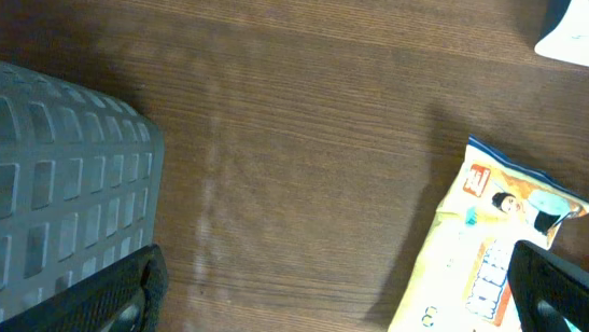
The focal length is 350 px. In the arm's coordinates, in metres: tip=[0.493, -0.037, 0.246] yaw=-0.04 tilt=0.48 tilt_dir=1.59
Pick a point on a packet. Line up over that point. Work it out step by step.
Packet: pixel (505, 206)
Going straight down, the gripper lands at: (347, 178)
Offset right in the picture ≈ 0.137 m
Offset up in the picture ≈ -0.018 m
Picture right, in the arm's axes = (cos(yaw), sin(yaw)) = (cos(-0.04), sin(-0.04)) = (0.999, -0.040)
Picture up, in the arm's axes = (-sin(yaw), cos(yaw)) = (0.040, 0.999)
Move = offset right × picture right + offset up × picture up = 0.137 × (0.999, -0.040) + (-0.018) × (0.040, 0.999) = (0.136, -0.023) m
Goal = tip + move = (0.493, -0.037) + (0.136, -0.023) = (0.629, -0.060) m
Distance to move = √(0.136² + (-0.023)²) = 0.138 m
Lined up already (within 0.02 m)? 0.138 ≥ 0.02, so no
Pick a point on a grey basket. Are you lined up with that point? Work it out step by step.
Grey basket: pixel (79, 149)
Going straight down, the gripper lands at: (347, 178)
Offset right in the picture ≈ -0.160 m
Offset up in the picture ≈ 0.028 m
Picture right, in the arm's axes = (cos(yaw), sin(yaw)) = (cos(-0.04), sin(-0.04)) = (0.999, -0.040)
Picture up, in the arm's axes = (-sin(yaw), cos(yaw)) = (0.040, 0.999)
Move = offset right × picture right + offset up × picture up = -0.160 × (0.999, -0.040) + 0.028 × (0.040, 0.999) = (-0.159, 0.034) m
Goal = tip + move = (0.493, -0.037) + (-0.159, 0.034) = (0.334, -0.003) m
Distance to move = √((-0.159)² + 0.034²) = 0.163 m
Lined up (within 0.02 m)? 0.163 ≥ 0.02, so no
